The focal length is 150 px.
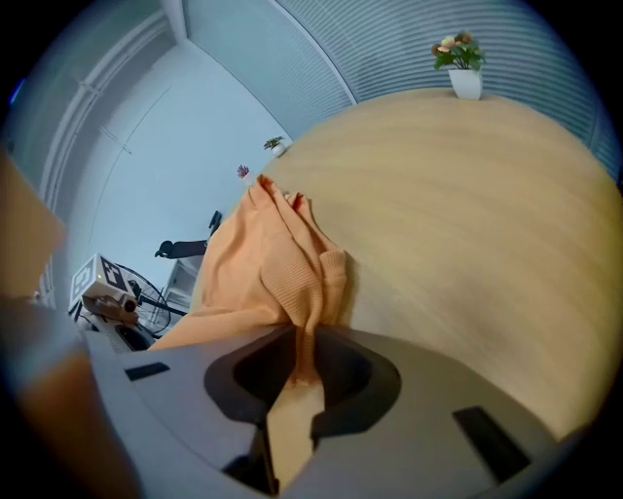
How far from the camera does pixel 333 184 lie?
20.5cm

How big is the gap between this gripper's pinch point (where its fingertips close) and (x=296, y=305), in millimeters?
12

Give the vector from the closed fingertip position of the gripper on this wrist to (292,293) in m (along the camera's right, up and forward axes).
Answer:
(-0.005, 0.020, 0.008)

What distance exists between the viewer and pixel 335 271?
123 millimetres

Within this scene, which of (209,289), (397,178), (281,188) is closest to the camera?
(397,178)

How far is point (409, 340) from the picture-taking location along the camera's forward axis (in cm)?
7.6

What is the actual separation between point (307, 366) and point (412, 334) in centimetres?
8.2

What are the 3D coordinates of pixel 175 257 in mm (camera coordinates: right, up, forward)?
(-1368, -60, 1224)

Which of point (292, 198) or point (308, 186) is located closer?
point (292, 198)

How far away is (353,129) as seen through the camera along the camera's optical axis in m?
0.288

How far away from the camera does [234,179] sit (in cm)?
157.6

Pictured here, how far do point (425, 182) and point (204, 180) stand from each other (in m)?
2.034

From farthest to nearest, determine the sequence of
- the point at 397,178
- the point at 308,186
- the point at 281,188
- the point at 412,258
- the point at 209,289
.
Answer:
the point at 281,188 → the point at 308,186 → the point at 209,289 → the point at 397,178 → the point at 412,258

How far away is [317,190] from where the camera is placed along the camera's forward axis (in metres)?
0.222

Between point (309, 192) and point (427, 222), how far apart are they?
18.2 cm

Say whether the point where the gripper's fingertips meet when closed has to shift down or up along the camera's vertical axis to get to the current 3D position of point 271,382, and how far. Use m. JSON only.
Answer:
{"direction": "down", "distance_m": 0.025}

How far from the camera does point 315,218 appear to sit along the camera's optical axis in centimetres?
18.9

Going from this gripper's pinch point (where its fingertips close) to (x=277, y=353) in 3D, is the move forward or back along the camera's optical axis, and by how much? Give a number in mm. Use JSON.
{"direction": "back", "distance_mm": 29}

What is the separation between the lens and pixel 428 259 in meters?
0.089

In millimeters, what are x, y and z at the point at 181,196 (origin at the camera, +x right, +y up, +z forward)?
(-1535, 677, 1404)

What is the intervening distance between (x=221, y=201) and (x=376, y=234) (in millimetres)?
2023

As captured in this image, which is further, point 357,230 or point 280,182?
point 280,182

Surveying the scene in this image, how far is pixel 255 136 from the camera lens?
137.0 cm

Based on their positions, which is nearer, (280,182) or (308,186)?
(308,186)

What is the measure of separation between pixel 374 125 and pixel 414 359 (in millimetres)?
393

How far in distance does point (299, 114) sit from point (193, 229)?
1.846 meters

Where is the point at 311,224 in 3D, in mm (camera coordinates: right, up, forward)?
(5, 34, 179)
